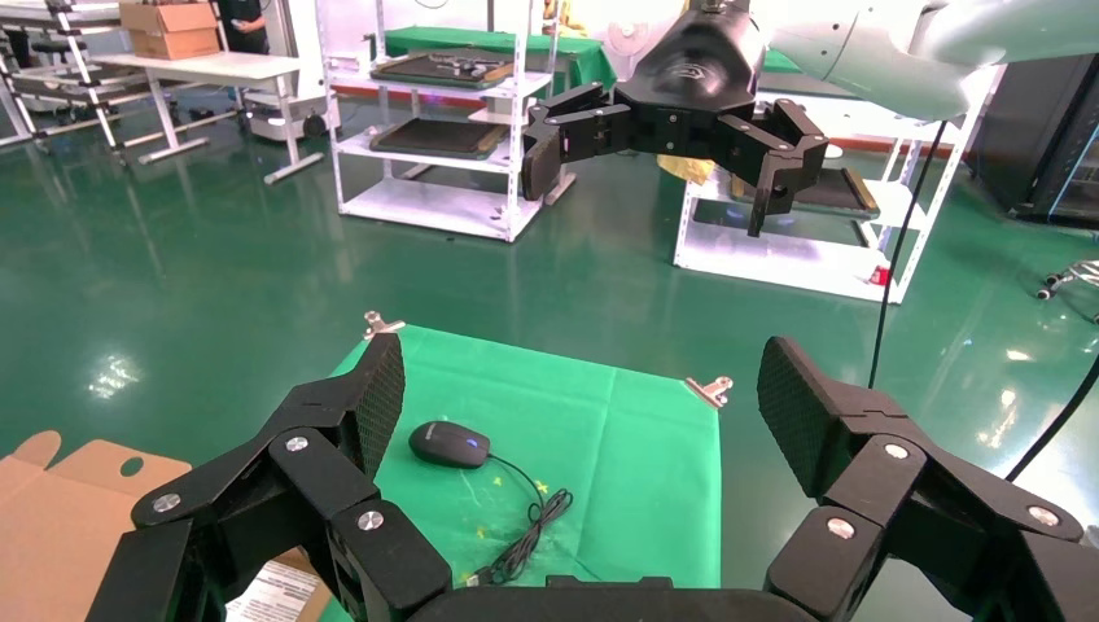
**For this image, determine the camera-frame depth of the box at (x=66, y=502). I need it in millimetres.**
Approximately 627 mm.

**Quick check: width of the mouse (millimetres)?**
Approximately 51 mm.

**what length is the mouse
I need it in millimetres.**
Approximately 97 mm.

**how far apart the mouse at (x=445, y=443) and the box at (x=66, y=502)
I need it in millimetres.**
Approximately 422 mm.

